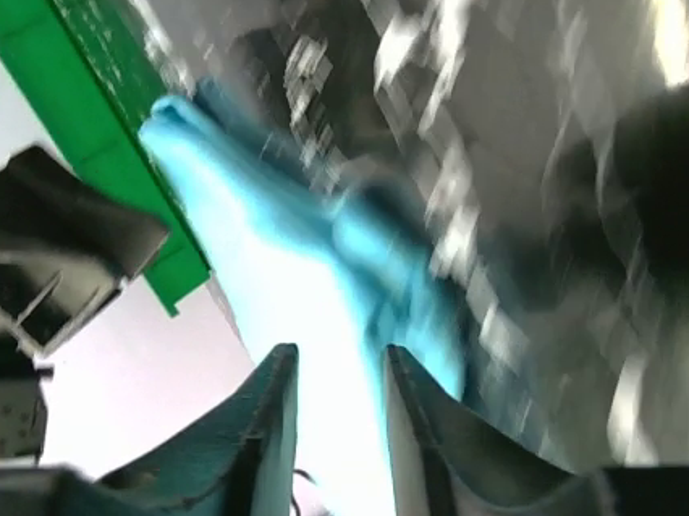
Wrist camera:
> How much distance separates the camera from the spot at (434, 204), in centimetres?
14.1 cm
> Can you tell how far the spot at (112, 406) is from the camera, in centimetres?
90.9 cm
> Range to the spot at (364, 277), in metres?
0.179 m
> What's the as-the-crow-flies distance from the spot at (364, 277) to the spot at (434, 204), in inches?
1.8 in
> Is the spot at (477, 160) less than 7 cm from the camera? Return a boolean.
False
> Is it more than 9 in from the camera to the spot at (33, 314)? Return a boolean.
True
